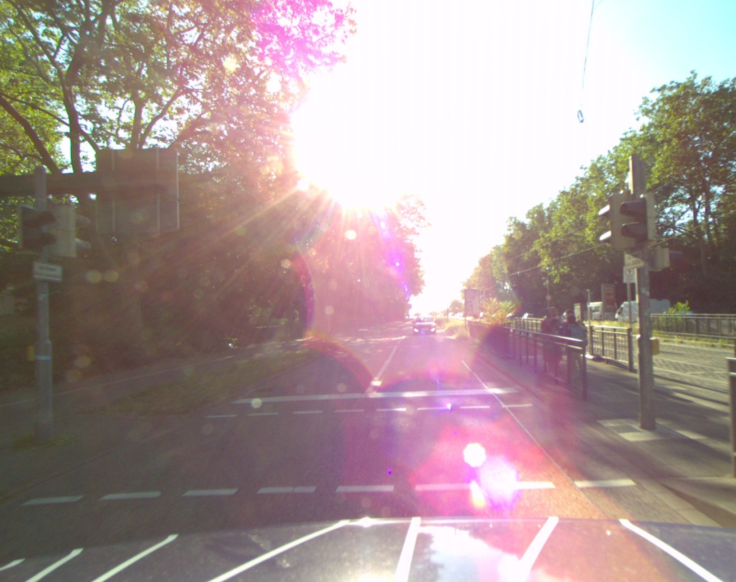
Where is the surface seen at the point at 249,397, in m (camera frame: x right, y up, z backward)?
(-2.63, -2.45, -9.54)

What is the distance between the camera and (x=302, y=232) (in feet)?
72.6

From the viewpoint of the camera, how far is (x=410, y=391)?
914 cm

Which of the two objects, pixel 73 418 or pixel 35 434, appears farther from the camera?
pixel 73 418

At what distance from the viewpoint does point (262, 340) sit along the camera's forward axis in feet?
82.9

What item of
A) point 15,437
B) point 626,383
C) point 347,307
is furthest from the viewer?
point 347,307

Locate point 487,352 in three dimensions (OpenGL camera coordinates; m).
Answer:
(4.61, -2.36, -14.87)

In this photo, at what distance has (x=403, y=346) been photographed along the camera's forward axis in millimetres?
20469

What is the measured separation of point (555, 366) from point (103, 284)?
16071 mm

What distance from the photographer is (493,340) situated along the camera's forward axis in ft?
46.3

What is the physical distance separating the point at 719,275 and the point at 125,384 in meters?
41.9

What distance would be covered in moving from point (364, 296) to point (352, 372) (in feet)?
197

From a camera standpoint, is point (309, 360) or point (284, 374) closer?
point (284, 374)

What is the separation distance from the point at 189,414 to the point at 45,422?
215 cm

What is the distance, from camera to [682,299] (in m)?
34.0

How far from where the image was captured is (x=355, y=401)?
8.13 meters

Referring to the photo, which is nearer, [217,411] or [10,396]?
[217,411]

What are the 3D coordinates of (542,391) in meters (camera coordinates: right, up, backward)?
(3.59, -2.05, -7.82)

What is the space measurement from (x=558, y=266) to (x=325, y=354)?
35291mm

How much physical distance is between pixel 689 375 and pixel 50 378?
16.0 m

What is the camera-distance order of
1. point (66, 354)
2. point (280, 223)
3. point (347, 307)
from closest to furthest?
point (66, 354) → point (280, 223) → point (347, 307)

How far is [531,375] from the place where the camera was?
29.6 feet

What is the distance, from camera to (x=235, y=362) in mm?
15605
